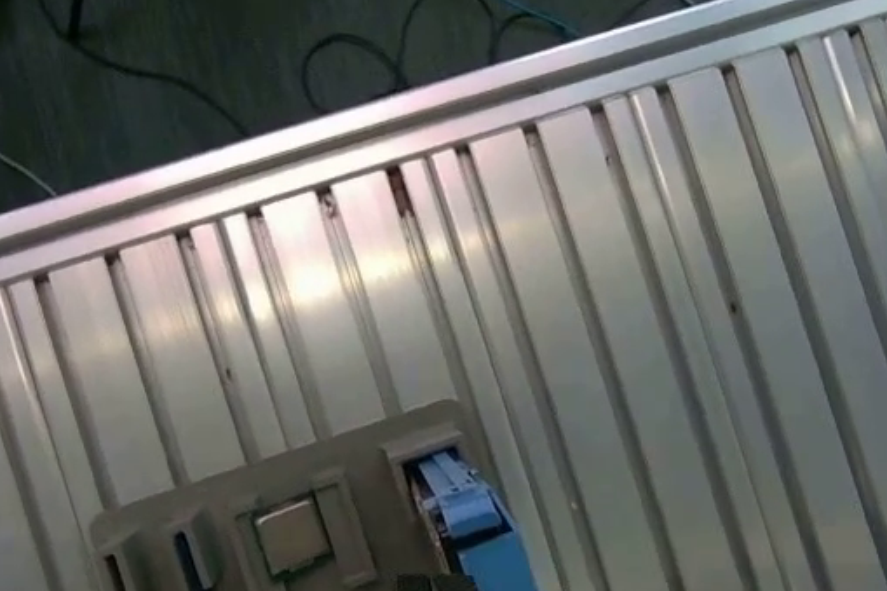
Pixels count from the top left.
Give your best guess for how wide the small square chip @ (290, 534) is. 0.032 metres.
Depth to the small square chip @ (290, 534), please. 0.354 metres.
